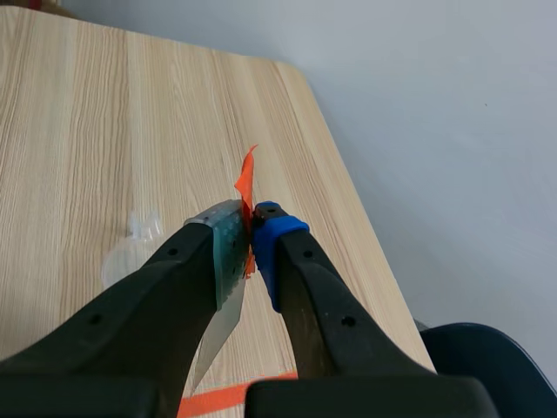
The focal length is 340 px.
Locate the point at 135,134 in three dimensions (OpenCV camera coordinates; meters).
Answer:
(-0.231, -0.113, 0.527)

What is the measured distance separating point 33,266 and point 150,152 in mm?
222

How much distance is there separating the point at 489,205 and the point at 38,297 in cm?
97.1

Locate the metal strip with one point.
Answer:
(222, 322)

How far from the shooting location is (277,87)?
742 millimetres

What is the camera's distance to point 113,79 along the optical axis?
0.571m

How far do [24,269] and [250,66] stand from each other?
577 millimetres

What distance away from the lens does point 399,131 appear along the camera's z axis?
2.754 feet

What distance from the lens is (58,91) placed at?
1.690 ft

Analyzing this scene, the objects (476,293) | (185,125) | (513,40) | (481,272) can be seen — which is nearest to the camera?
(185,125)

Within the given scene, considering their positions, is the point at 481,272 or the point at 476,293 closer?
the point at 481,272

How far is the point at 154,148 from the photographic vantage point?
525 millimetres

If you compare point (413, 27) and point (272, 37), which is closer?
point (413, 27)

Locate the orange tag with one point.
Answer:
[246, 187]

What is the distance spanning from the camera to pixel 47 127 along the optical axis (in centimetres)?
47.3

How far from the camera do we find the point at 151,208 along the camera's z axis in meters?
0.466

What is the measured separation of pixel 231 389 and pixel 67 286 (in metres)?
0.214

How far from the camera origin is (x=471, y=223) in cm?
94.9

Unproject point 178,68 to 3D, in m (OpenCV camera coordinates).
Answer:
(-0.202, -0.267, 0.652)
